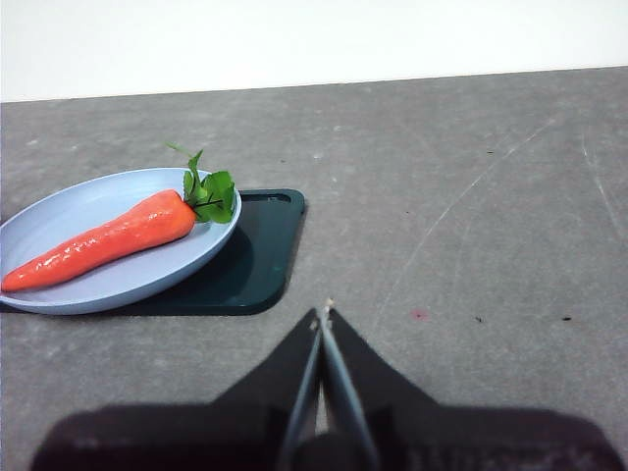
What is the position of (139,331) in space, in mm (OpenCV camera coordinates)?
(-123, 66, 301)

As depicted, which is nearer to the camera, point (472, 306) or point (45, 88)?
point (472, 306)

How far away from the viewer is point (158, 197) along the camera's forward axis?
1.175 ft

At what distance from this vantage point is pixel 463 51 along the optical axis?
69.0 centimetres

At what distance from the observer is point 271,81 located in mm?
746

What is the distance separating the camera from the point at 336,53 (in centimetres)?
71.0

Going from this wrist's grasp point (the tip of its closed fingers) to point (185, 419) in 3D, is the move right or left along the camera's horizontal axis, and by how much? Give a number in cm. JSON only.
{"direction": "left", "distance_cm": 1.8}

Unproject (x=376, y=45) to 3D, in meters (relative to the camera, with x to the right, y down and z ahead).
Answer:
(0.086, -0.297, 0.697)

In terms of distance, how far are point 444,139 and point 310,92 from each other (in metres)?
0.280

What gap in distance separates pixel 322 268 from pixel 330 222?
2.52 inches

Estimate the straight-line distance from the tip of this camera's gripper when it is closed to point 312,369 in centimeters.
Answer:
2.4

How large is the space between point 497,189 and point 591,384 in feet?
0.693

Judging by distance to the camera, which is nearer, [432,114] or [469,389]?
[469,389]

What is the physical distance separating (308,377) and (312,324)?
0.021 m

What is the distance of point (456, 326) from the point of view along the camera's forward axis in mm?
279

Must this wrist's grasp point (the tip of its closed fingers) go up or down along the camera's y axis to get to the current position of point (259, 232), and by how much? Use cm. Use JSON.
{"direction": "up", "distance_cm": 3.2}

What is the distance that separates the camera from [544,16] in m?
0.651

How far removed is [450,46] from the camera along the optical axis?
688mm

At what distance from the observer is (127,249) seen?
13.47 inches

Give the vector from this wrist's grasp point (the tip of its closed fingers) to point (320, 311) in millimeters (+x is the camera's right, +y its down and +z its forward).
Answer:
(-2, 23, 178)

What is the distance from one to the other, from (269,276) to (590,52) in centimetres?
64.2

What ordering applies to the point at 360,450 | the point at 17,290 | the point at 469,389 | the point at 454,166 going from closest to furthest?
the point at 360,450 < the point at 469,389 < the point at 17,290 < the point at 454,166

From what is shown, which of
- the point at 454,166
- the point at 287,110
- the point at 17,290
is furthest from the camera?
the point at 287,110

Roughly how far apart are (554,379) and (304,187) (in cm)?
28.1

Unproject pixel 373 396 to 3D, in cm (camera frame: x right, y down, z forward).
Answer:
(0.9, 3.0, 8.1)

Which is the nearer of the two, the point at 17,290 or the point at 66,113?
the point at 17,290

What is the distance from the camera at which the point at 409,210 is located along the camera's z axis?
1.296ft
